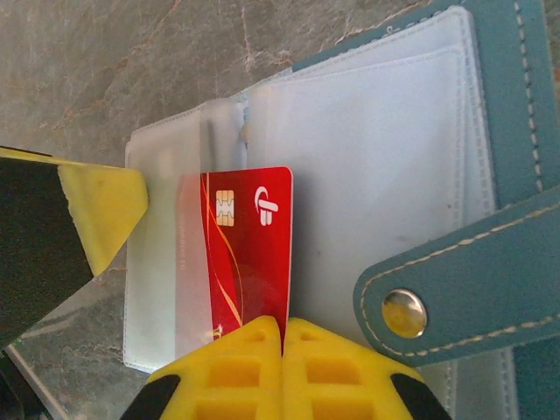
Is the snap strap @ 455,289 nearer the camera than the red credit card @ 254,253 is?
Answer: Yes.
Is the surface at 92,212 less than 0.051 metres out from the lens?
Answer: No.
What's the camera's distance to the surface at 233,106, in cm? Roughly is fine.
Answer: Approx. 11 centimetres.
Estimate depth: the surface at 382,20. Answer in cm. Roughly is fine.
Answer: Approx. 9 centimetres.
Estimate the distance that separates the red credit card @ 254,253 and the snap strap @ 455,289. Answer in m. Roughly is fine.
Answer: Approx. 0.05 metres.
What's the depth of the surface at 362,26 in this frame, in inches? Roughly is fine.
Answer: Approx. 4 inches.
